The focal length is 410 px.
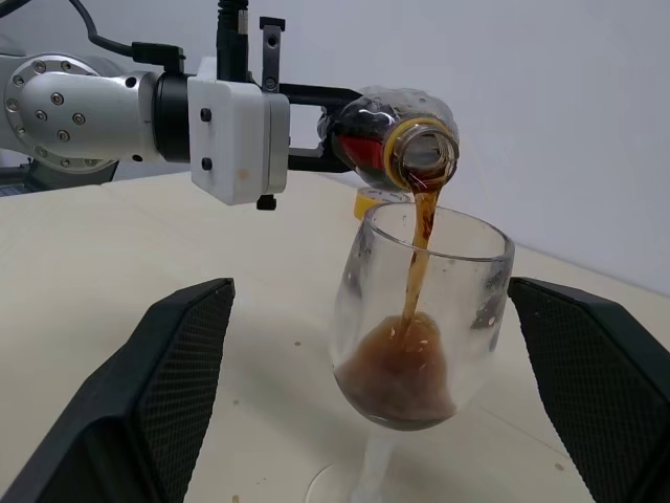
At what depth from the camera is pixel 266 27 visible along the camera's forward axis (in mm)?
188

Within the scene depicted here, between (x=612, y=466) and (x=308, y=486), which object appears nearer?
(x=612, y=466)

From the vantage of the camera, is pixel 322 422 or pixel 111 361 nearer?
pixel 111 361

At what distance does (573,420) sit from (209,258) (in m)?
0.429

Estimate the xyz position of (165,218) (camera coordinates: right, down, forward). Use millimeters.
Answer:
(-219, -45, 549)

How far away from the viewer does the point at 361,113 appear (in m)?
0.185

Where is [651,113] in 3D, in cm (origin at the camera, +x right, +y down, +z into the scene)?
(38.7, -16.6, 49.0)

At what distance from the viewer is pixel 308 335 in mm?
360

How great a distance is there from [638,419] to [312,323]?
1.068ft

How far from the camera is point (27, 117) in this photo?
191 millimetres

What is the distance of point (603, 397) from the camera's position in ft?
0.224

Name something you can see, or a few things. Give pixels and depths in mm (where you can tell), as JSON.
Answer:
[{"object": "drink", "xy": [419, 246]}, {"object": "bottle", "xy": [403, 130], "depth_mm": 163}, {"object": "wine glass", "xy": [419, 313]}]

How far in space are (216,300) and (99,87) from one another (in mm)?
156

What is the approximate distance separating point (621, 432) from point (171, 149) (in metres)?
0.210

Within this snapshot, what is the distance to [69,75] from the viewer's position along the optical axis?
0.615 ft

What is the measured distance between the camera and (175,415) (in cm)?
6.7

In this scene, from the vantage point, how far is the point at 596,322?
0.236 feet

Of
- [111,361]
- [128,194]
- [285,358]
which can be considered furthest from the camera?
[128,194]
